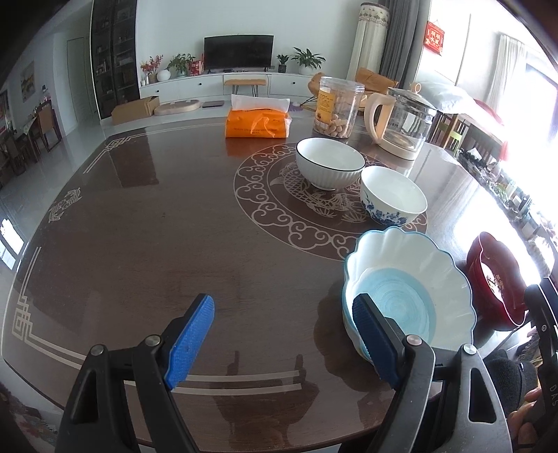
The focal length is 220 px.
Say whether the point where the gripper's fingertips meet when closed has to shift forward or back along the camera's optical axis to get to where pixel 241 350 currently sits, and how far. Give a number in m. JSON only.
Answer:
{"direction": "forward", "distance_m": 0.050}

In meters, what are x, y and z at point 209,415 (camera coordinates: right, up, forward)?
(-0.065, -0.157, 0.134)

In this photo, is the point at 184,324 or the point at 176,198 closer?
the point at 184,324

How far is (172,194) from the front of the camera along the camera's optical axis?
12.18 inches

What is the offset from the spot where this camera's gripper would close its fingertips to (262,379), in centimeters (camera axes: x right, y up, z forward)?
(-1.8, -9.2, 3.4)

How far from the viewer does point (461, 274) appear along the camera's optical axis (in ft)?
0.63

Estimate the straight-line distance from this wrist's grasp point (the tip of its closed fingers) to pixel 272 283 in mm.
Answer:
101

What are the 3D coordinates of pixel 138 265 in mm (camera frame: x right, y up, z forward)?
(-178, -32, 223)

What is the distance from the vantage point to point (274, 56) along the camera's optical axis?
200.7 cm

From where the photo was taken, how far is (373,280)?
0.23 meters

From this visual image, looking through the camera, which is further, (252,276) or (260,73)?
(260,73)

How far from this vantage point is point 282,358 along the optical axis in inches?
7.09

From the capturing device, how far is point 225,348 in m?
0.18

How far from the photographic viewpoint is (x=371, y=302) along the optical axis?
0.10 metres

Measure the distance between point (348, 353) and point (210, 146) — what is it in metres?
0.45

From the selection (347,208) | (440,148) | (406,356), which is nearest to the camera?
(406,356)

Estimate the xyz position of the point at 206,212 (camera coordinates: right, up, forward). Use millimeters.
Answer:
(-107, 39, 290)

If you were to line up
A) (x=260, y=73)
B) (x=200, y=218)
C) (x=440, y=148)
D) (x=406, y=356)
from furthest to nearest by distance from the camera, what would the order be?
(x=260, y=73)
(x=440, y=148)
(x=200, y=218)
(x=406, y=356)

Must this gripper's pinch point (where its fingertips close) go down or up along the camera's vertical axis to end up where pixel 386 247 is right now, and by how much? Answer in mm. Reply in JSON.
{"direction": "up", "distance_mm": 25}

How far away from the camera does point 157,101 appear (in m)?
1.98

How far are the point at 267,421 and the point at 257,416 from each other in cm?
1.0

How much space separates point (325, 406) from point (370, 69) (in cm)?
307.7

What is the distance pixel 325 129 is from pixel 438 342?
513 millimetres

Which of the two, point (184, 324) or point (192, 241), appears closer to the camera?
point (184, 324)

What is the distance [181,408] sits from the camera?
13.4 centimetres

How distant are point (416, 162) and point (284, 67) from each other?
8.514 feet

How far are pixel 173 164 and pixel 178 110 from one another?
7.628 feet
